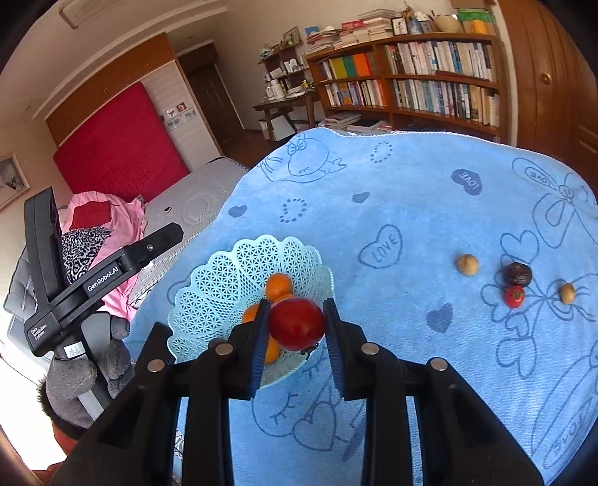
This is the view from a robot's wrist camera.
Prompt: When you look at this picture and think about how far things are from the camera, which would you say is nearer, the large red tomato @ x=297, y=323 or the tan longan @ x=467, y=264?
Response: The large red tomato.

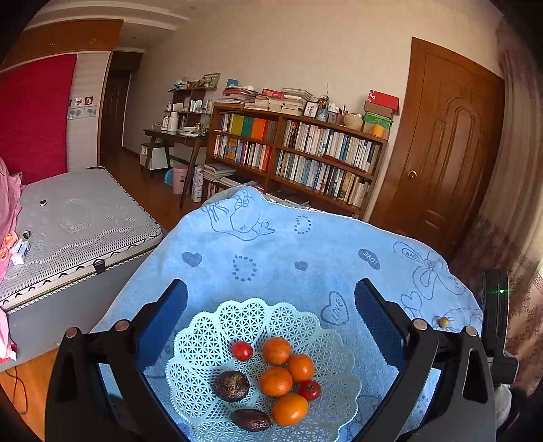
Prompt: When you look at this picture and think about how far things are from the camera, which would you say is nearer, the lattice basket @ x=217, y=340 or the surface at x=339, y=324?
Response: The lattice basket @ x=217, y=340.

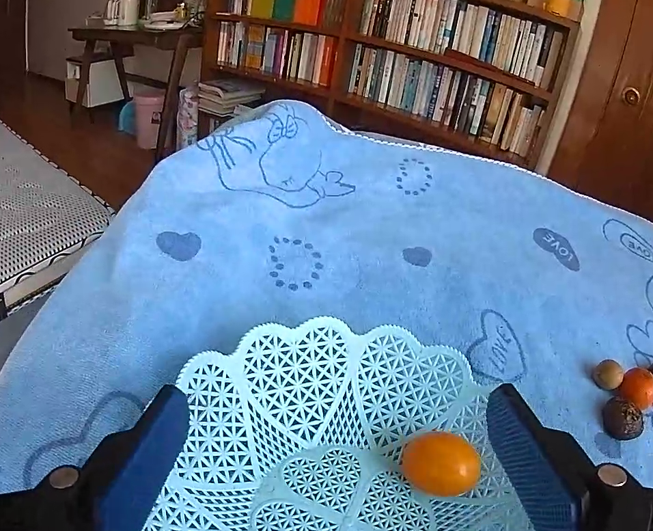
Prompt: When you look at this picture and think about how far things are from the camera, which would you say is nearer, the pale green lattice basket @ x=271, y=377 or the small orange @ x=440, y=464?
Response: The small orange.

